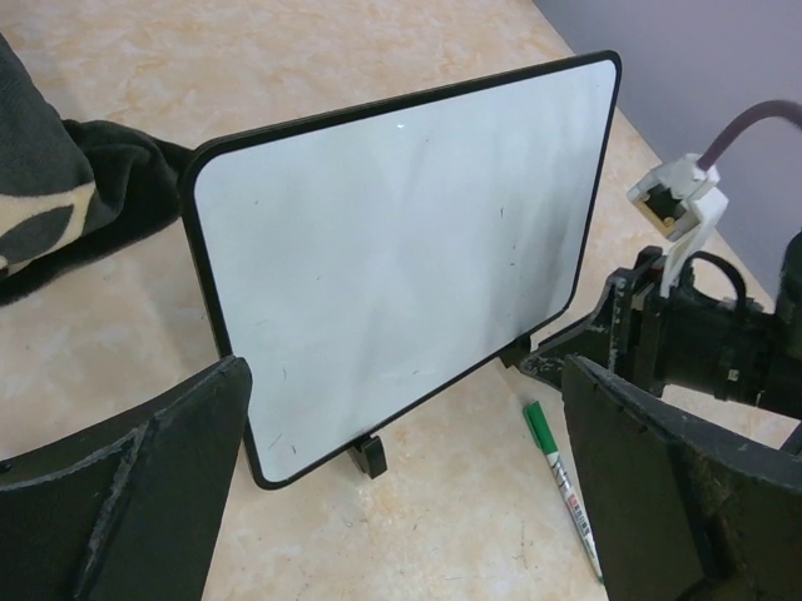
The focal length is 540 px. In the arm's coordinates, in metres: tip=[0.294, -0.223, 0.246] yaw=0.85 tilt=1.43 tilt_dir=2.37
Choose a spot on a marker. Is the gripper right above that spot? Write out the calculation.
Marker: at (533, 412)
Going straight down, the gripper lands at: (273, 513)
Gap right in the picture: about 0.196 m
Gap up in the picture: about 0.089 m
Picture right, in the arm's axes = (cos(yaw), sin(yaw)) = (cos(0.85), sin(0.85)) = (0.660, 0.751)
Picture up, in the arm's axes = (-sin(yaw), cos(yaw)) = (-0.751, 0.660)
Move = gap right * picture right + gap up * picture up = 0.196 * (0.660, 0.751) + 0.089 * (-0.751, 0.660) = (0.063, 0.206) m
New position = tip + move = (0.294, -0.223) + (0.063, 0.206) = (0.357, -0.017) m
Length of the move = sqrt(0.063^2 + 0.206^2) = 0.215 m
Lined up (within 0.02 m)? 0.215 >= 0.02, so no
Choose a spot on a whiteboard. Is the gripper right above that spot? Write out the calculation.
Whiteboard: at (389, 215)
Going straight down, the gripper lands at: (273, 513)
Gap right in the picture: about 0.021 m
Gap up in the picture: about 0.122 m
Picture right, in the arm's axes = (cos(yaw), sin(yaw)) = (cos(0.85), sin(0.85)) = (0.660, 0.751)
Picture up, in the arm's axes = (-sin(yaw), cos(yaw)) = (-0.751, 0.660)
Move = gap right * picture right + gap up * picture up = 0.021 * (0.660, 0.751) + 0.122 * (-0.751, 0.660) = (-0.078, 0.096) m
New position = tip + move = (0.294, -0.223) + (-0.078, 0.096) = (0.216, -0.127) m
Length of the move = sqrt((-0.078)^2 + 0.096^2) = 0.124 m
Lined up (within 0.02 m)? 0.124 >= 0.02, so no
